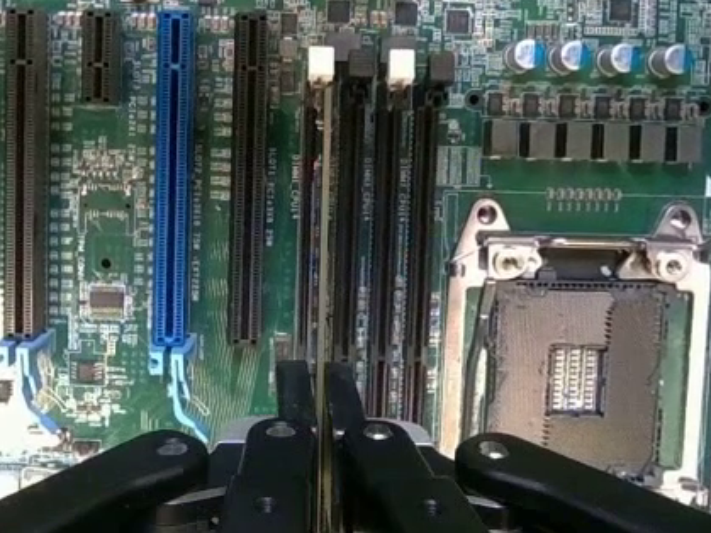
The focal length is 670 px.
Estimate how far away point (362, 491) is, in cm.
9.5
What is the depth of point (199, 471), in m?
0.097
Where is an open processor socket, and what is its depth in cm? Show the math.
Pixel: (579, 357)
Opposite edges: (444, 348), (707, 355)
Size in the image = √((707 − 444)² + (355 − 348)²) = 263 px
Actual size ≈ 7.7 cm
Depth = focal length × actual size ÷ size in the image = 670 × 7.7 ÷ 263 = 19.6 cm
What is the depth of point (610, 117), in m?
0.188
